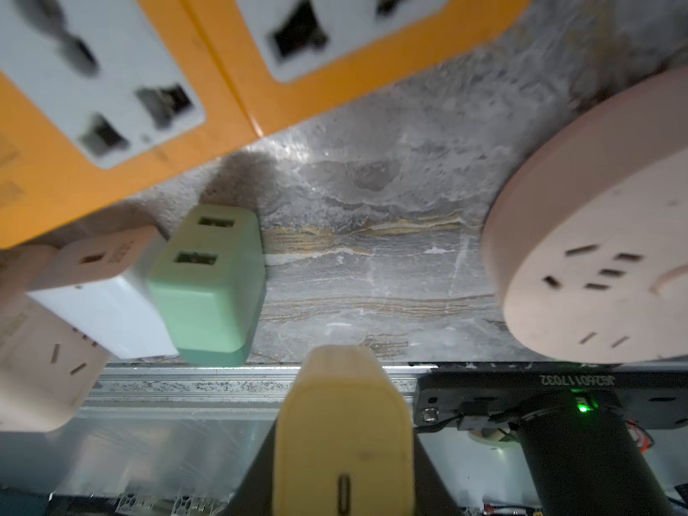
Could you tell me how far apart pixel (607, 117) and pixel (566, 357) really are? 8.9 cm
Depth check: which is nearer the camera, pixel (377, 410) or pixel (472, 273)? pixel (377, 410)
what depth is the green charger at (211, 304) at 9.1 cm
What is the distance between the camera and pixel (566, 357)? 12.0 cm
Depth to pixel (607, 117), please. 7.6 cm
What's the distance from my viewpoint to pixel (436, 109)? 8.6 cm
